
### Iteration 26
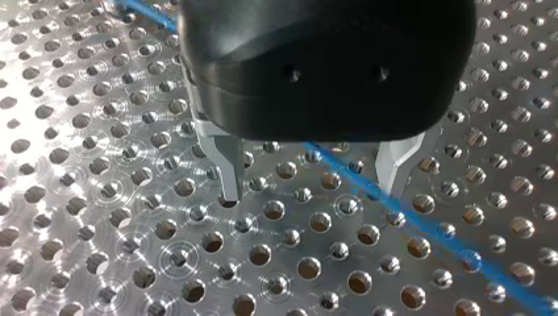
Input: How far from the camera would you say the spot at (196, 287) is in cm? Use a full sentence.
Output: The range from the camera to the spot at (196, 287) is 15.8 centimeters.
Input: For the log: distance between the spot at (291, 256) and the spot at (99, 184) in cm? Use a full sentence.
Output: The vector from the spot at (291, 256) to the spot at (99, 184) has a length of 8.9 centimeters.
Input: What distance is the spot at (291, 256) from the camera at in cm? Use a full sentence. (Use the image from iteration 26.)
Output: Looking through the camera, the spot at (291, 256) is about 16.0 centimeters away.

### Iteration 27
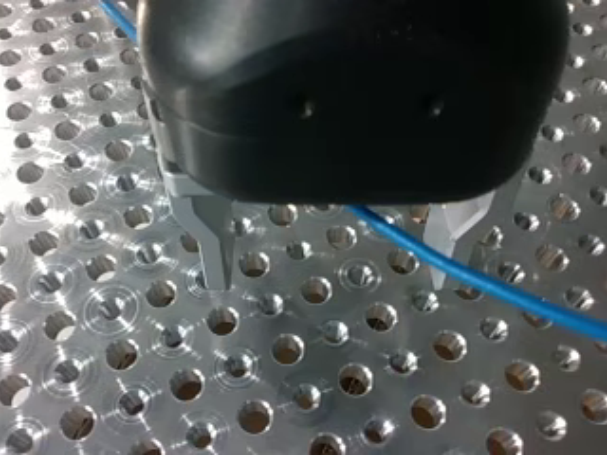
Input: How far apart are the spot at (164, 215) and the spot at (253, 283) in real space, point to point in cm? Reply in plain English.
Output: Straight-line distance, the spot at (164, 215) to the spot at (253, 283): 3.7 centimeters.
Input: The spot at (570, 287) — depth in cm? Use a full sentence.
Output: The z-distance from the camera to the spot at (570, 287) is 17.2 centimeters.
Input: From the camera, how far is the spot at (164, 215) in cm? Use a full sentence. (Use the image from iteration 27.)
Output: Measured from the camera, the spot at (164, 215) is 18.0 centimeters away.

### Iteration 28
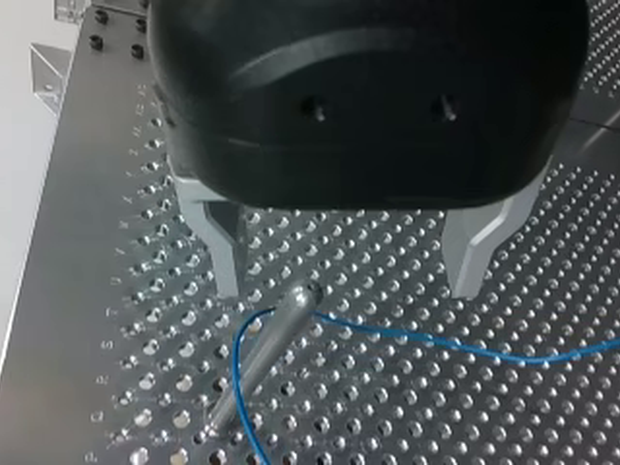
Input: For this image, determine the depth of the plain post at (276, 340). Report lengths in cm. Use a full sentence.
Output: The camera sees the plain post at (276, 340) at a depth of 22.1 centimeters.
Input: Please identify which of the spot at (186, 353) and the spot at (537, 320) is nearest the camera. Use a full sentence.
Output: In this photo, of the spot at (186, 353) and the spot at (537, 320), the one closer to the camera is the spot at (186, 353).
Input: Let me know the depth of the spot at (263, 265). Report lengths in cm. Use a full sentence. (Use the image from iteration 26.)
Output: The spot at (263, 265) lies at roughly 15.8 centimeters from the camera.
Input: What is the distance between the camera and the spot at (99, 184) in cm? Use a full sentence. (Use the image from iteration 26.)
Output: The estimated depth of the spot at (99, 184) from the camera is 17.5 centimeters.
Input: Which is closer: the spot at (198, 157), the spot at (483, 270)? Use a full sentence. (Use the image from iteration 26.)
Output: Of the spot at (198, 157) and the spot at (483, 270), the one in front from the camera's view is the spot at (483, 270).
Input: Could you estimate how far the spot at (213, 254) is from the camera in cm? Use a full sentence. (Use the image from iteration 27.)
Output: The camera sees the spot at (213, 254) at a depth of 14.8 centimeters.
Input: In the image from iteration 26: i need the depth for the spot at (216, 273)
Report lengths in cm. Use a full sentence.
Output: Measured from the camera, the spot at (216, 273) is 15.6 centimeters away.
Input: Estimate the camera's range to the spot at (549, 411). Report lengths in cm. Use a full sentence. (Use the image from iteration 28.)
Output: The camera is separated from the spot at (549, 411) by 39.6 centimeters.
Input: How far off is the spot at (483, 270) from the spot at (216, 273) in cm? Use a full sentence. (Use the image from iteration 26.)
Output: Taking depth into account, the spot at (216, 273) and the spot at (483, 270) are 10.4 centimeters apart.
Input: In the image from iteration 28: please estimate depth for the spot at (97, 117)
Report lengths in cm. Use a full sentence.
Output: The distance from the camera to the spot at (97, 117) is 40.5 centimeters.
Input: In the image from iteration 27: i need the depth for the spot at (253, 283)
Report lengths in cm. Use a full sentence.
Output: The spot at (253, 283) lies at roughly 16.8 centimeters from the camera.
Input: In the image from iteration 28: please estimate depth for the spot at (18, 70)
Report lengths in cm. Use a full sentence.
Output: From where the picture was taken, the spot at (18, 70) is about 42.8 centimeters away.
